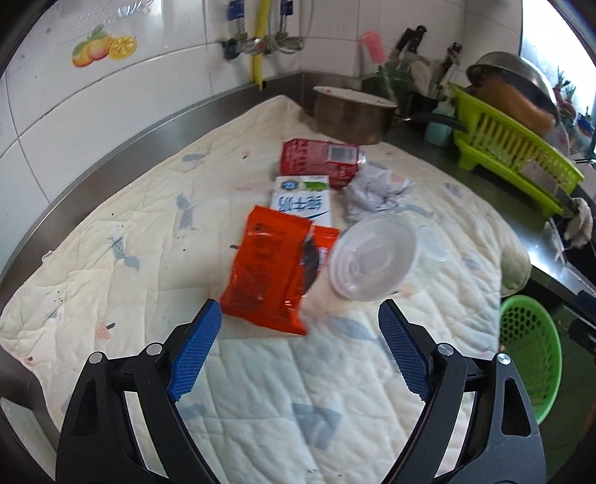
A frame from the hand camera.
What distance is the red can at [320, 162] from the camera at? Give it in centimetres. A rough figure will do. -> about 28 centimetres
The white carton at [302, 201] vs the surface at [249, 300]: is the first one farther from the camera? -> yes
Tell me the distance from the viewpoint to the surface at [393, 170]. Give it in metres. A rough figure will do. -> about 0.37 metres
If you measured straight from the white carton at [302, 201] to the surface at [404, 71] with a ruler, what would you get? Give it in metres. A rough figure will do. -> about 0.52 metres
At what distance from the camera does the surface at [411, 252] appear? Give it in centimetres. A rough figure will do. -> about 18 centimetres
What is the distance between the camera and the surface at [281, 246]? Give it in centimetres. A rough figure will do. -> about 19 centimetres
